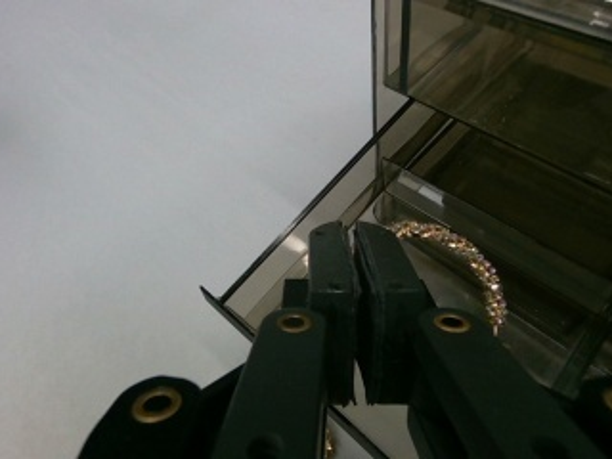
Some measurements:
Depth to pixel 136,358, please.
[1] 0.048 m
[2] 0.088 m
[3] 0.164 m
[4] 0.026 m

3

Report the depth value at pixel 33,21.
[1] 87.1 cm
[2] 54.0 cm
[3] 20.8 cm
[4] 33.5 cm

4

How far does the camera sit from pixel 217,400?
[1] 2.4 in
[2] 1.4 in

1

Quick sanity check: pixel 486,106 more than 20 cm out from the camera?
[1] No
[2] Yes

1

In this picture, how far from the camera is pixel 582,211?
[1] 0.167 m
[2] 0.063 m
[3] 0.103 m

1

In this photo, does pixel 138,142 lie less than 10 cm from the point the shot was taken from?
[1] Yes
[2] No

2

